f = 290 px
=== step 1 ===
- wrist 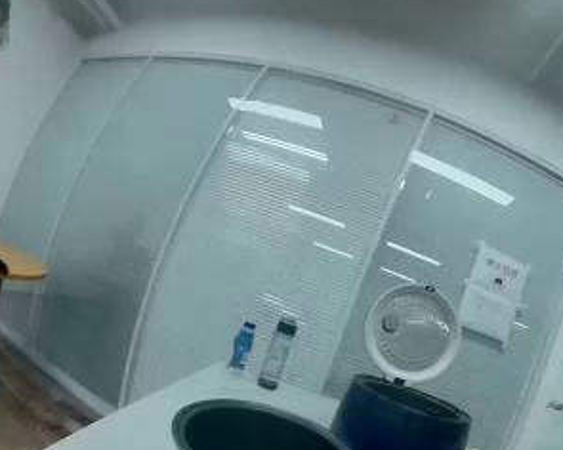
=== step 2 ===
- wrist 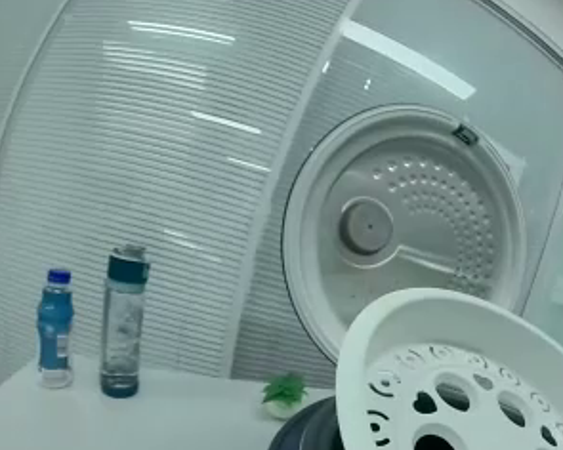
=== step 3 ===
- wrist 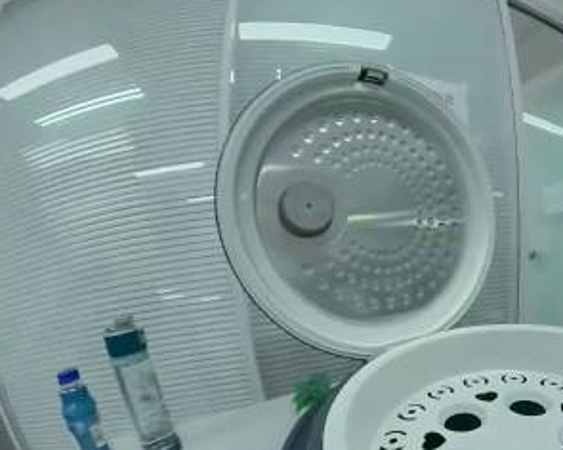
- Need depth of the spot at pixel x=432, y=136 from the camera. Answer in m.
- 0.28 meters
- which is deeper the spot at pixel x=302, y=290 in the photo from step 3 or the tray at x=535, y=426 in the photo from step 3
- the spot at pixel x=302, y=290 in the photo from step 3
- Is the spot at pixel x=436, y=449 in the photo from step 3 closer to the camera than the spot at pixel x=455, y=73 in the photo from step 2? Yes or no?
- yes
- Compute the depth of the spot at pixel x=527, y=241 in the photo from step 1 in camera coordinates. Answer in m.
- 1.21 meters
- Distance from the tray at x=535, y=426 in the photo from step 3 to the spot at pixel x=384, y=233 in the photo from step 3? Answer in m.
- 0.20 meters
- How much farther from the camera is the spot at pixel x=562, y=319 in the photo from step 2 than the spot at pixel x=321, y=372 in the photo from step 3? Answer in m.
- 0.14 meters
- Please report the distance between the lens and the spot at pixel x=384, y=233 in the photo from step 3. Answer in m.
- 0.25 meters
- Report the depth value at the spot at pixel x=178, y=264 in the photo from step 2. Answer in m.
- 0.94 meters
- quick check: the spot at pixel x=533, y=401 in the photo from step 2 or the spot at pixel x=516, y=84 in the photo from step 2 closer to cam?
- the spot at pixel x=533, y=401 in the photo from step 2
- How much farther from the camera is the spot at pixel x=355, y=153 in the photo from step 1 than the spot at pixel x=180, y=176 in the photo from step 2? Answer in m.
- 0.67 meters
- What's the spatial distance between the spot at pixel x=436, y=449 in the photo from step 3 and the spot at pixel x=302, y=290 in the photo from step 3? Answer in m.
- 0.16 meters
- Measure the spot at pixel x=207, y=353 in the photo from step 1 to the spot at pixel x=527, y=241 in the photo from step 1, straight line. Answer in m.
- 1.85 meters
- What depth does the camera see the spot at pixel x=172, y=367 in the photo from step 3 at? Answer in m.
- 0.89 meters
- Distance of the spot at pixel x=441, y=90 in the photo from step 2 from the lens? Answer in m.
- 0.97 meters
